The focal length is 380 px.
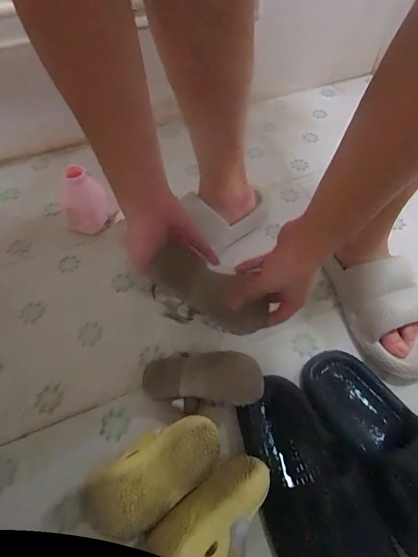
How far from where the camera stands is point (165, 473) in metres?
0.43

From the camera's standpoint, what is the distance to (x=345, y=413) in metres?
0.51

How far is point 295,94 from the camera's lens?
0.85 m

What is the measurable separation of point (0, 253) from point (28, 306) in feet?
0.42

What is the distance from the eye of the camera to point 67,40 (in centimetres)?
31.6

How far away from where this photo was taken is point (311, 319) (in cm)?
60.3

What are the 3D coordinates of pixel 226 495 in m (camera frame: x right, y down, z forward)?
(0.018, 0.229, 0.397)

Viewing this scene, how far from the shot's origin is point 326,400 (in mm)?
513

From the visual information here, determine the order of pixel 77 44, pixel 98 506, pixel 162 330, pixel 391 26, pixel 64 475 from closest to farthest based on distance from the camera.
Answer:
pixel 77 44 → pixel 98 506 → pixel 64 475 → pixel 162 330 → pixel 391 26

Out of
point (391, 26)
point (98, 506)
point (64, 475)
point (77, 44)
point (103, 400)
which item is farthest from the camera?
point (391, 26)

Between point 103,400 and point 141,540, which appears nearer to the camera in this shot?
point 141,540

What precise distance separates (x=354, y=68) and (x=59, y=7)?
0.71 m

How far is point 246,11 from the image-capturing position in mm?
402

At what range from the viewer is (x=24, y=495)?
453 millimetres

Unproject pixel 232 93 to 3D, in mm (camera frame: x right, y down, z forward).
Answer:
(29, -230, 468)

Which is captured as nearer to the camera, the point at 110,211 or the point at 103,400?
the point at 103,400

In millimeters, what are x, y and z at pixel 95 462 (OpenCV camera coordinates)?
(-142, 231, 472)

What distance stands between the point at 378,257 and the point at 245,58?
1.068 feet

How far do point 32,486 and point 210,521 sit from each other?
23.1cm

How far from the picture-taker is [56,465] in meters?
0.47

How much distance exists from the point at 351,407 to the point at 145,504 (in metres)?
0.29

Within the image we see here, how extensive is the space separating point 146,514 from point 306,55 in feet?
2.95

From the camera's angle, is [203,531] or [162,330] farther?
[162,330]
